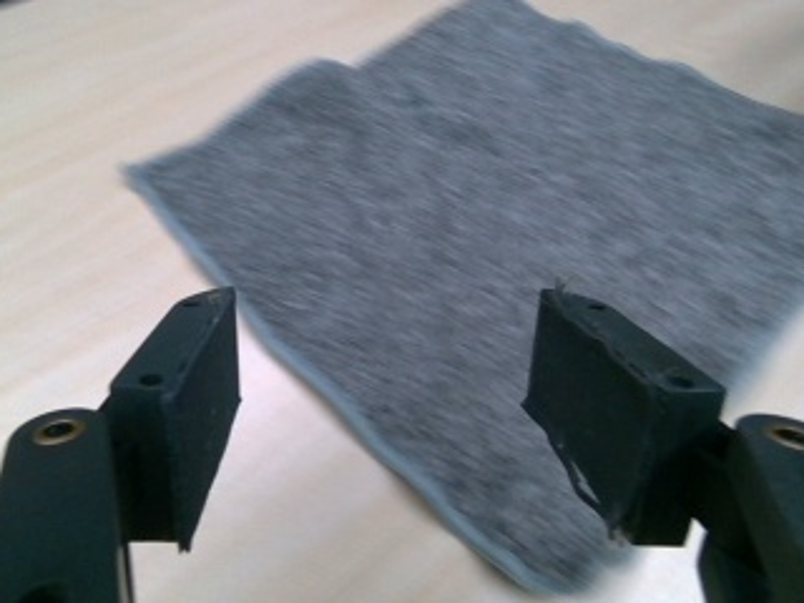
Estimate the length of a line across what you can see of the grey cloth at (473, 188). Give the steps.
True span ≈ 27.9 cm
Opposite edges: (310, 62), (729, 386)
Span in pixels = √((729 − 310)² + (386 − 62)²) = 530 px
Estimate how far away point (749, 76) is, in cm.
31.7
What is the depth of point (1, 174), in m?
0.293
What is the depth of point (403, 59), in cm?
33.9
